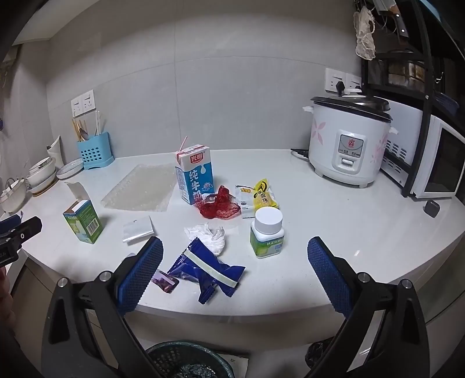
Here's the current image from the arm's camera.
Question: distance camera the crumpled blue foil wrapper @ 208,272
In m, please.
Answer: 0.20 m

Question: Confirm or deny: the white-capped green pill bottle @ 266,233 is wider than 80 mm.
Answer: no

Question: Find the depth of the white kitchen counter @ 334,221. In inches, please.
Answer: 12 in

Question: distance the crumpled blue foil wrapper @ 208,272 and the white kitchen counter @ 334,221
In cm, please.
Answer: 25 cm

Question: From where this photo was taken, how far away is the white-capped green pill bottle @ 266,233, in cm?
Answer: 22 cm

